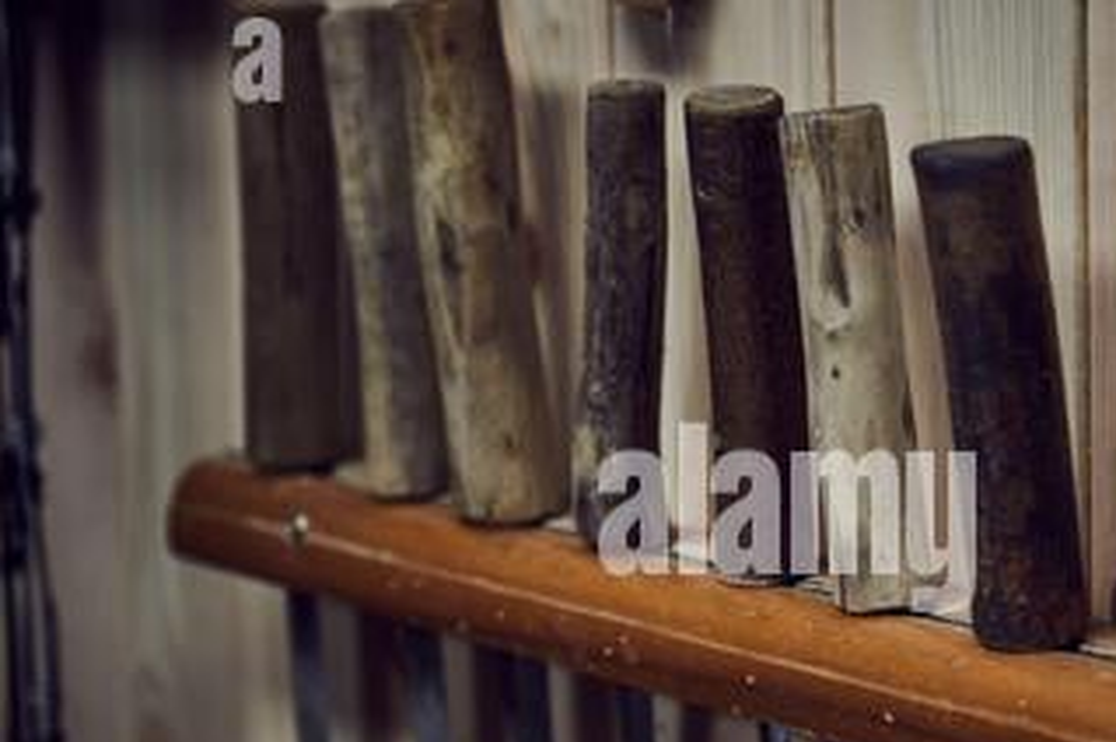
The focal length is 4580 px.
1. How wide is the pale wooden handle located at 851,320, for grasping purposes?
It's about 0.023 m across.
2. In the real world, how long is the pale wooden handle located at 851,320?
About 0.124 m.
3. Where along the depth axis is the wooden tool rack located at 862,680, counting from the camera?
1.137 m or so.
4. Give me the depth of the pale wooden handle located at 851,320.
Roughly 1.130 m.
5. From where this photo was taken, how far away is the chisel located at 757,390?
1.159 m, roughly.
